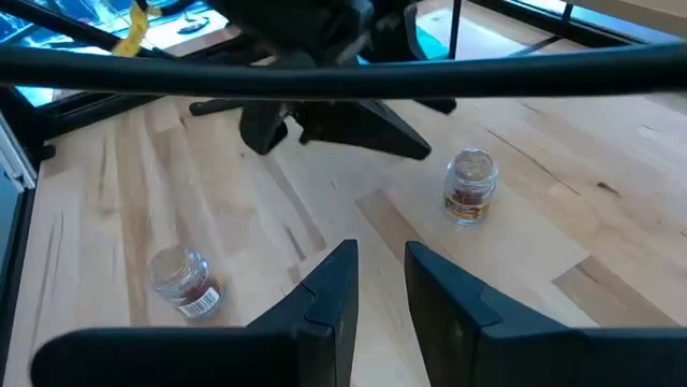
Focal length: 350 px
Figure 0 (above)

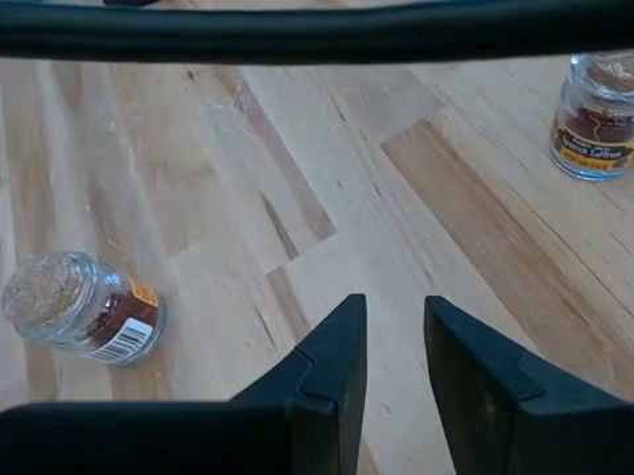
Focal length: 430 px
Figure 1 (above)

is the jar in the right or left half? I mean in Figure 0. right
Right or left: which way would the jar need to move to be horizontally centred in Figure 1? right
